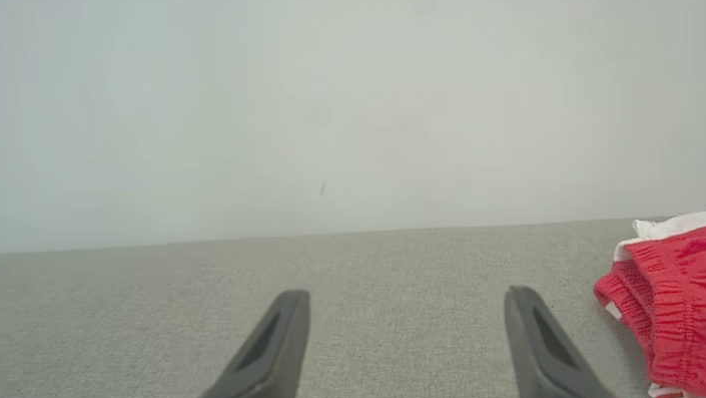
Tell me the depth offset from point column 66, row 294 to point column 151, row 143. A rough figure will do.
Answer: About 245 mm.
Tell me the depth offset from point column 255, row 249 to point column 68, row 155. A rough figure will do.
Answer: About 223 mm.
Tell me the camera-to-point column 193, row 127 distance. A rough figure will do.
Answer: About 663 mm.
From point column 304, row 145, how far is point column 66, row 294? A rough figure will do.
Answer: About 313 mm.
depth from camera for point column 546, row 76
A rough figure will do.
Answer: About 570 mm.
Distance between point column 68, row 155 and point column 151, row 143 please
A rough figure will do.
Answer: About 117 mm.
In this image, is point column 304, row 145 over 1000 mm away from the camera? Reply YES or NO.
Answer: NO.
